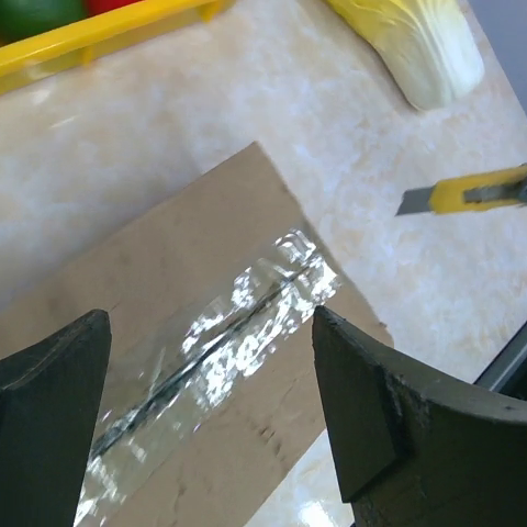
how much further does the gripper need to advance to be level with the yellow utility knife
Measure in millimeters.
101 mm

Figure out whether the yellow utility knife lies left or right of the hand.
Right

